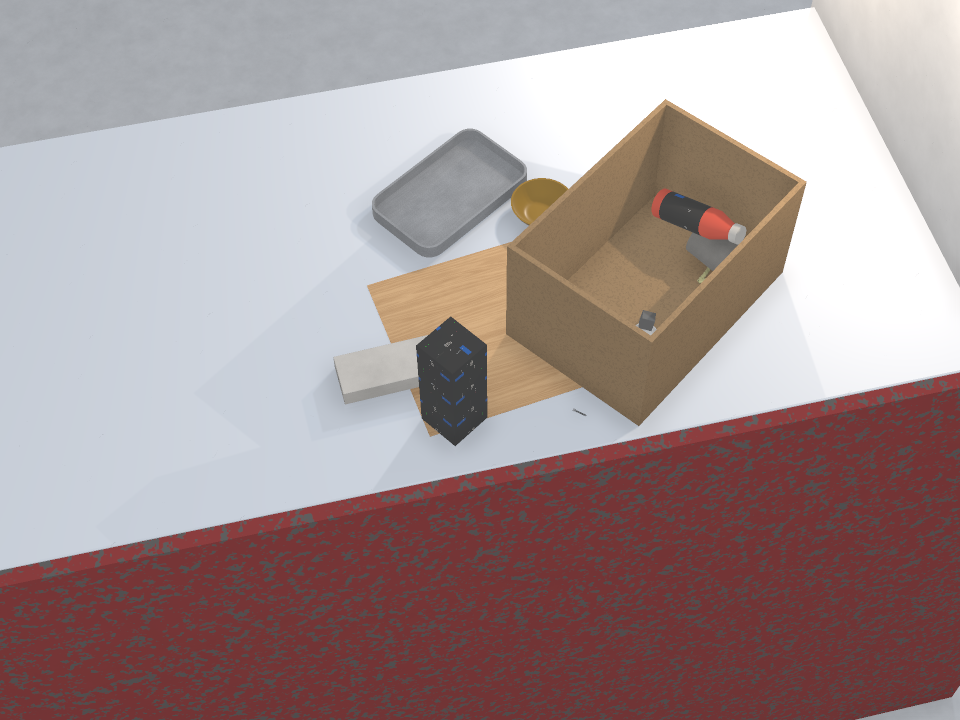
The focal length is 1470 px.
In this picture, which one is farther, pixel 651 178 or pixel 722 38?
pixel 722 38

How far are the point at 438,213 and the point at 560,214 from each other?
0.314 m

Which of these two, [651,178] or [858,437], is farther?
[651,178]

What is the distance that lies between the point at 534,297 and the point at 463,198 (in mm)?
356

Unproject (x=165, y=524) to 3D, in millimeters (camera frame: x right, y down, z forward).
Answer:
(-452, 236, 2116)

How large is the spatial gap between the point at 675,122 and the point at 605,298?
0.294m

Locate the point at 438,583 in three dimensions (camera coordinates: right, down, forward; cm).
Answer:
(-5.2, 28.0, 184.6)

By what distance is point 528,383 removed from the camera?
224.6cm

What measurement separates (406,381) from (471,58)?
5.479ft

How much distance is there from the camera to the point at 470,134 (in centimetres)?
251.3

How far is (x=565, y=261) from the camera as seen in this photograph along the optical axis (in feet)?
7.547

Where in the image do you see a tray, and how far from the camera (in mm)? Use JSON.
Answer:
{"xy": [449, 192], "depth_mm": 2457}

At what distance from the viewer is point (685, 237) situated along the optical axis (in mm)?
2398

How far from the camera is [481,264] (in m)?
2.374

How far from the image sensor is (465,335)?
2059 mm

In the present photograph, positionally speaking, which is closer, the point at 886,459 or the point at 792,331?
the point at 886,459

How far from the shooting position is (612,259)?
2.374 meters

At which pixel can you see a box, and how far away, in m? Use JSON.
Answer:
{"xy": [452, 380], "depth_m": 2.036}

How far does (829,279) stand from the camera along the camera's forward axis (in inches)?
92.62
